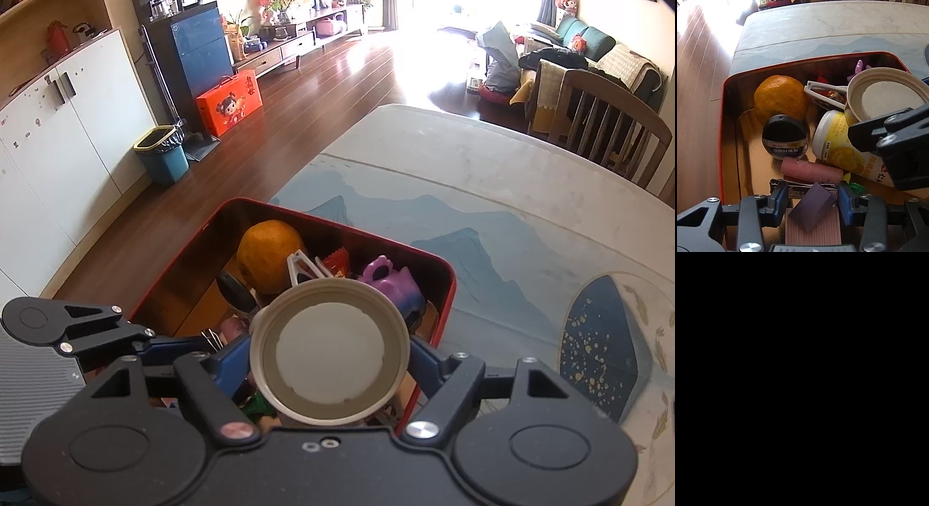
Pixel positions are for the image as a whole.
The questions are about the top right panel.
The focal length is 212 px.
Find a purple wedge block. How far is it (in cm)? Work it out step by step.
Pixel: (812, 209)
Edge pixels: (801, 198), (824, 217)
Size in the image = sqrt((824 - 801)^2 + (217 - 198)^2) = 30 px
True size ≈ 2.3 cm
Depth = focal length * true size / size in the image = 212 * 2.3 / 30 = 16.3 cm
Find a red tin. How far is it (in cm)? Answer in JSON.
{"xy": [725, 128], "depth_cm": 16.4}
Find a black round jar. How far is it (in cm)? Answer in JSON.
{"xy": [785, 139], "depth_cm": 16.8}
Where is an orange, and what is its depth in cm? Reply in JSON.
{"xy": [781, 99], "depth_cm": 17.8}
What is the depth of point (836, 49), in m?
0.32
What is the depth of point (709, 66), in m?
1.55
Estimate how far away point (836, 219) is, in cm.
15.2
